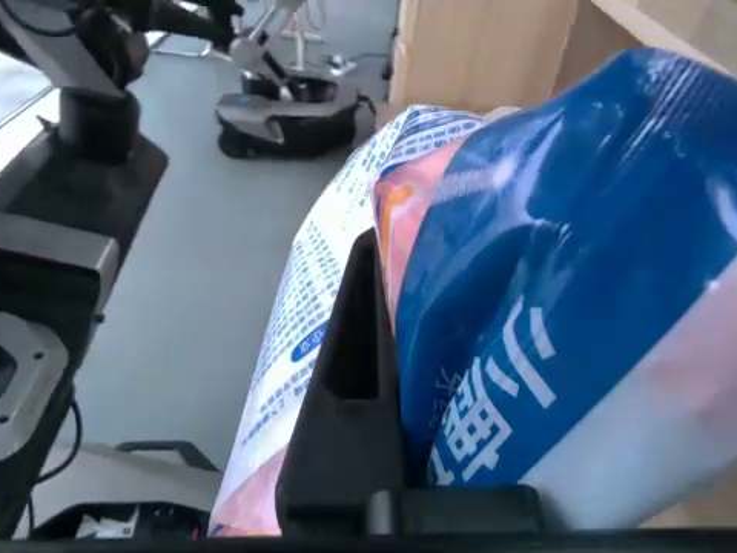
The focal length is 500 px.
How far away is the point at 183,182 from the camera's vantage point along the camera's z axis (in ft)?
6.641

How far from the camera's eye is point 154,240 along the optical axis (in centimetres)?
174.6

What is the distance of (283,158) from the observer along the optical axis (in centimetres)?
222.4

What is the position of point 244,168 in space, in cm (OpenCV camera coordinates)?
(-53.0, -46.7, 216.0)

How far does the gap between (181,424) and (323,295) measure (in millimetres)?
1287

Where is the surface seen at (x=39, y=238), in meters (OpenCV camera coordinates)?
(-0.321, -0.037, 0.486)

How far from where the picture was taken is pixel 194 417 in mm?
1277

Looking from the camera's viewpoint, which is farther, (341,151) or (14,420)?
(341,151)

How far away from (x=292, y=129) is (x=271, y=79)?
0.285 metres

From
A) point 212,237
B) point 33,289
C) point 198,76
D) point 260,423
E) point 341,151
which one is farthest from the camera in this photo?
point 198,76

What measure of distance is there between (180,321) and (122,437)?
1.256 ft

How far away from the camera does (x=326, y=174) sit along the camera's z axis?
217.9cm

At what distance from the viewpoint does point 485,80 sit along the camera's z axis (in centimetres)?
97.3

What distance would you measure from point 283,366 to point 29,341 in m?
0.414

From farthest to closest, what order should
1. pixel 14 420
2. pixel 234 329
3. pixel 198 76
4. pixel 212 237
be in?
pixel 198 76 → pixel 212 237 → pixel 234 329 → pixel 14 420

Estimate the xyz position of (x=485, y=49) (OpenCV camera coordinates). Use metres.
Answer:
(0.221, -0.426, 0.939)

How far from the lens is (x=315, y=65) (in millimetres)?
2868

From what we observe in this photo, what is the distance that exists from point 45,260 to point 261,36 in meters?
1.829

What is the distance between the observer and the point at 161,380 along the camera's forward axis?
134.7 cm

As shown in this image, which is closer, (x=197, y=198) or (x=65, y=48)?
(x=65, y=48)

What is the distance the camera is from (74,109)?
54.5cm

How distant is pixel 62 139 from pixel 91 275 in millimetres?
199

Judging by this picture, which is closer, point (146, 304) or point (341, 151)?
point (146, 304)
